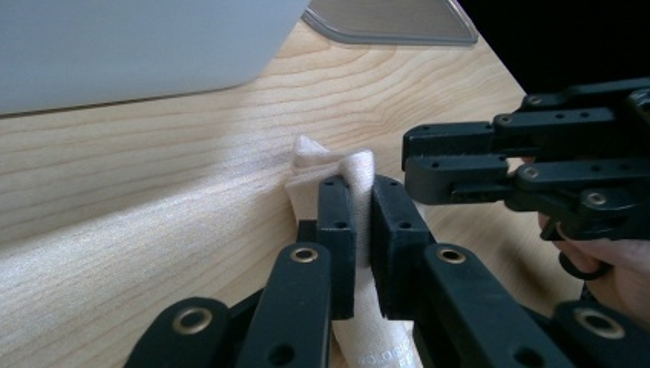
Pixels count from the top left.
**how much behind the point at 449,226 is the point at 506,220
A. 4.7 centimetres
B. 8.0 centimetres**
A

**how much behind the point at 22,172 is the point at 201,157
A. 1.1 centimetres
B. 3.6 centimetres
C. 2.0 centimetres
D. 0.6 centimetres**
B

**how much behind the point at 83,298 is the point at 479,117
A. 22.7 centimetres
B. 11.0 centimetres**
A

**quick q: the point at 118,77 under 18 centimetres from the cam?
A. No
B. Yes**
B

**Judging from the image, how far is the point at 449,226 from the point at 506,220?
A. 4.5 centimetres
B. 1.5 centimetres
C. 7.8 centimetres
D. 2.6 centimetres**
C

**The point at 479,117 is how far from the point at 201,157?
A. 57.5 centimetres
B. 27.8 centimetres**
B

